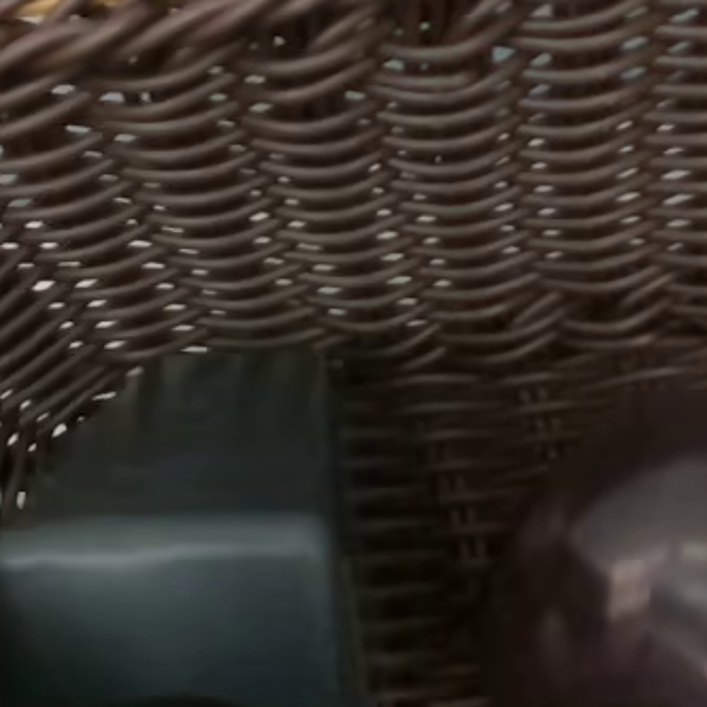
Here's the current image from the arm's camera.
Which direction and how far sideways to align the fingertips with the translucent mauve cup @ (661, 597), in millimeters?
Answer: 41 mm to the right
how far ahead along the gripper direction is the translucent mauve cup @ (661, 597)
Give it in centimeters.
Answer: about 3.6 cm
